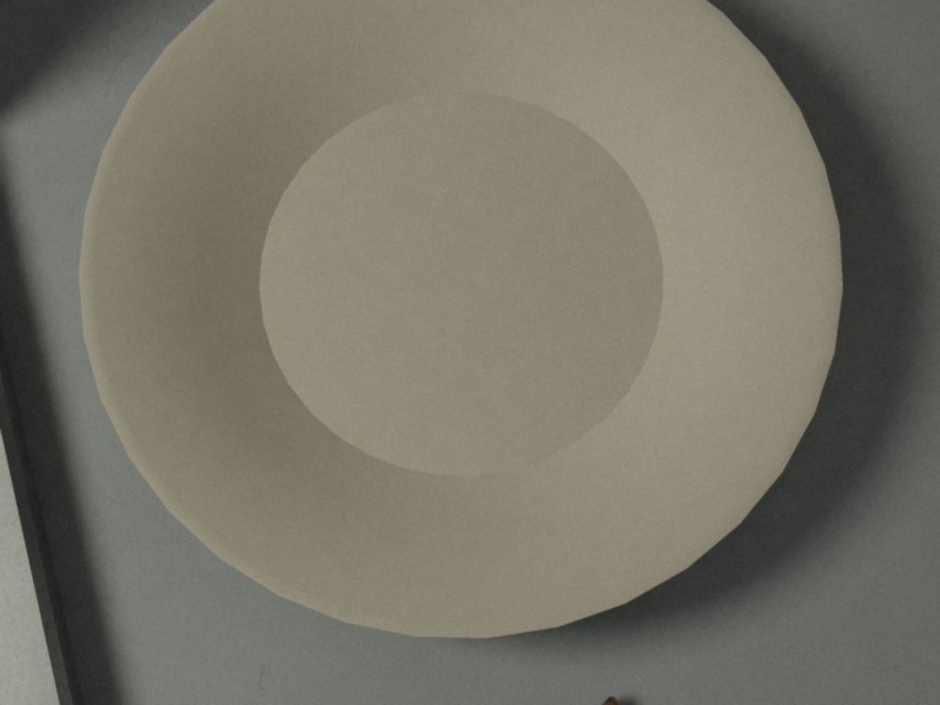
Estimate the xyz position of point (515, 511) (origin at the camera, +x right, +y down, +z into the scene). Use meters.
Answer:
(0.010, 0.033, 0.275)

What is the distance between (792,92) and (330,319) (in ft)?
0.399

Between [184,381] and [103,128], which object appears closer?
[184,381]

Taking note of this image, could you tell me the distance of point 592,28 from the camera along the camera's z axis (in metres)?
0.299

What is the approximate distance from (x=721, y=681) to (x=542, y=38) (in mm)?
148

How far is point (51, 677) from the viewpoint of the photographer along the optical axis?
26.3cm

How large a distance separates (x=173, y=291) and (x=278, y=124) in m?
0.046

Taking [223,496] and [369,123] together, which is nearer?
[223,496]

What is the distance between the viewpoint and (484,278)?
0.964ft

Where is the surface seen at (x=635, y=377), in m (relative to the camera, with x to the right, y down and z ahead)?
(0.036, 0.006, 0.288)

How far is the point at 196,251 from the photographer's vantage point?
0.947ft

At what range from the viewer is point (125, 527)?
0.930 feet

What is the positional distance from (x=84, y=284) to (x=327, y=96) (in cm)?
7.0

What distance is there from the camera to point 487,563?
26.7 centimetres

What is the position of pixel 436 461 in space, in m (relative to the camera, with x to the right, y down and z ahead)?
(-0.007, 0.023, 0.283)

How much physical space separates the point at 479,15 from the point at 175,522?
0.133 m

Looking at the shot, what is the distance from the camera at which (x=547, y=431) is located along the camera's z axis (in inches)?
11.20

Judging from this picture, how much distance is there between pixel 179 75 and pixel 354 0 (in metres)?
0.043

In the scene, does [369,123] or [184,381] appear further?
[369,123]

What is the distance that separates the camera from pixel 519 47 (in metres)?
0.303

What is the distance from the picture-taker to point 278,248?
296 mm
